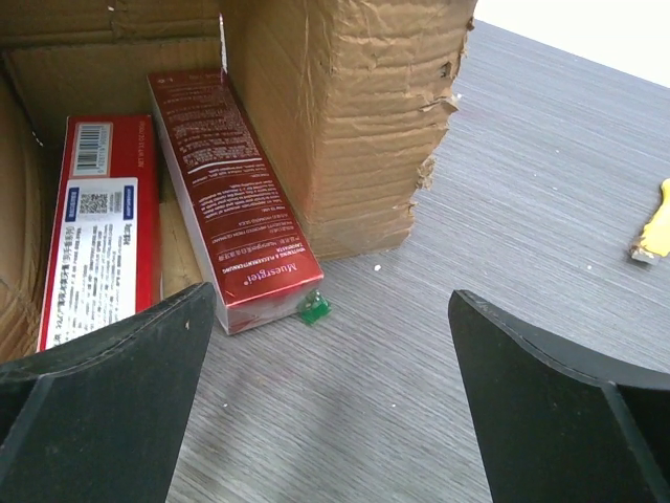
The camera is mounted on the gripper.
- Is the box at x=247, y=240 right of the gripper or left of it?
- Going by the photo, left.
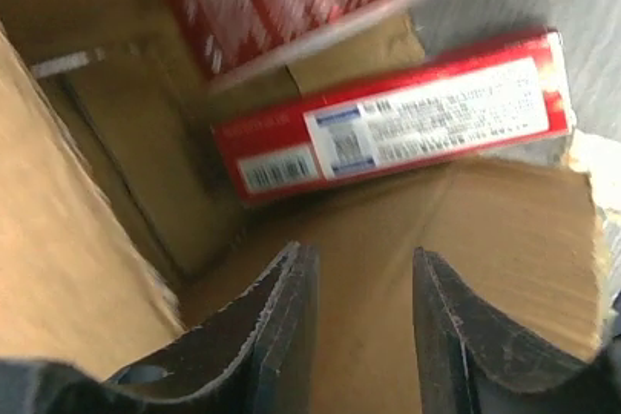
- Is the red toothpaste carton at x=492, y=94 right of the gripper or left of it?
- Going by the photo, right.
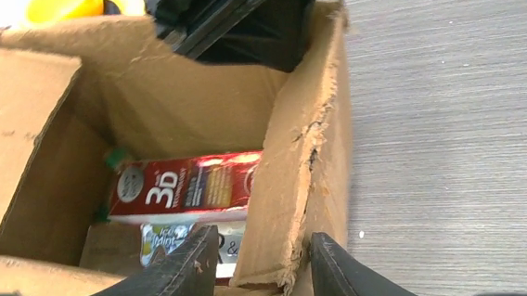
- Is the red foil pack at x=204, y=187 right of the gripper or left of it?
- Going by the photo, left.
